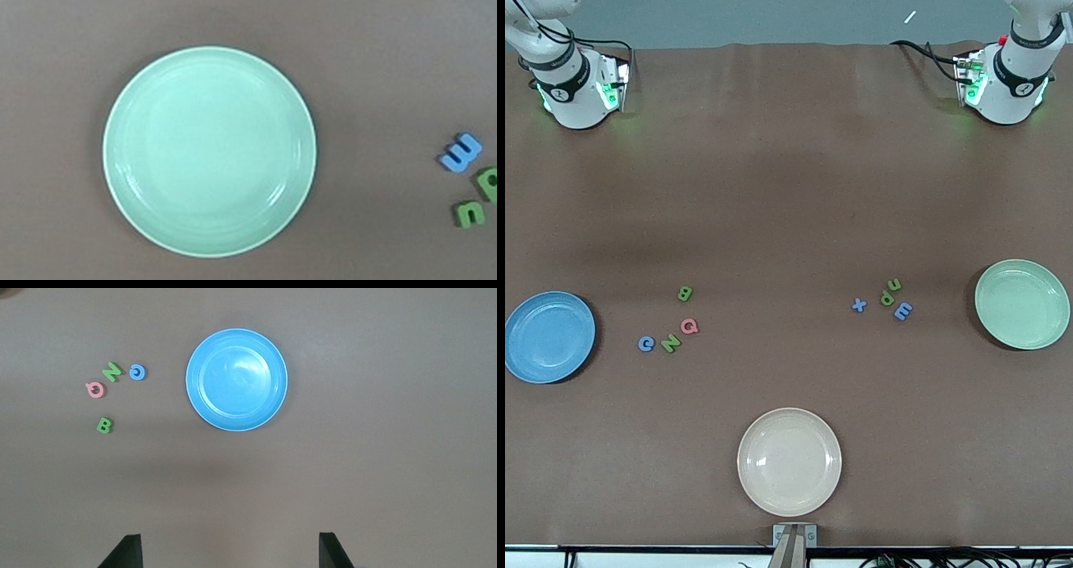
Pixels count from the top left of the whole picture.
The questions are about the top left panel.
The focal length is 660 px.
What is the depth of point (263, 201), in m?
0.639
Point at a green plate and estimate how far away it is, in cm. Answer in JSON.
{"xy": [209, 151], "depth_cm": 63.9}
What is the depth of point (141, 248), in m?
0.651
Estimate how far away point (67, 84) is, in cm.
63.9
